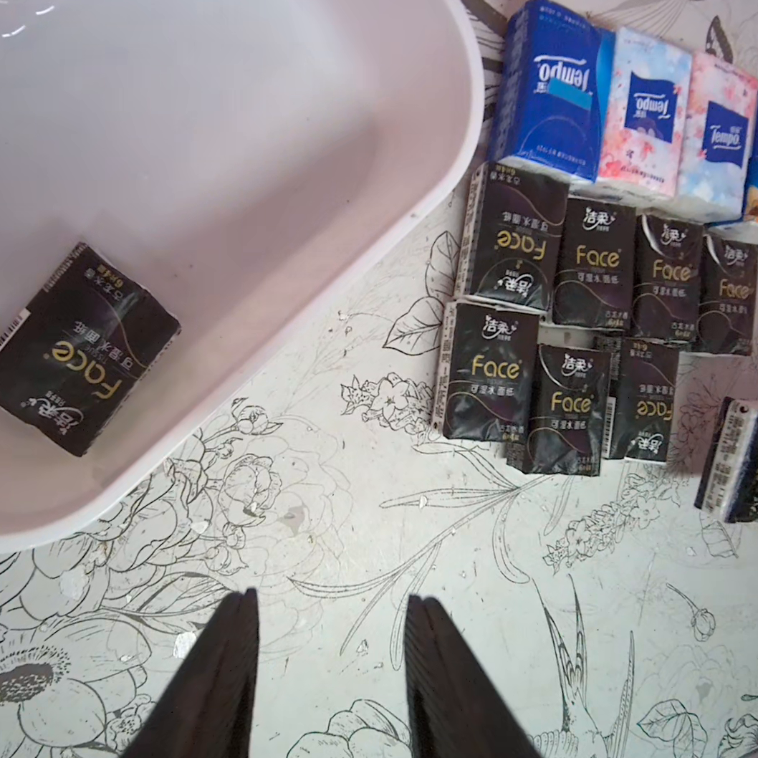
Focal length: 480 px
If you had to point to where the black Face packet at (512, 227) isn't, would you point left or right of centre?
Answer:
left
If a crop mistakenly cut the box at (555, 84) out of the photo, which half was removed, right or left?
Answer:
right
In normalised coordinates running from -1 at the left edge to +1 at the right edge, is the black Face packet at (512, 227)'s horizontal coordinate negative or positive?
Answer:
positive
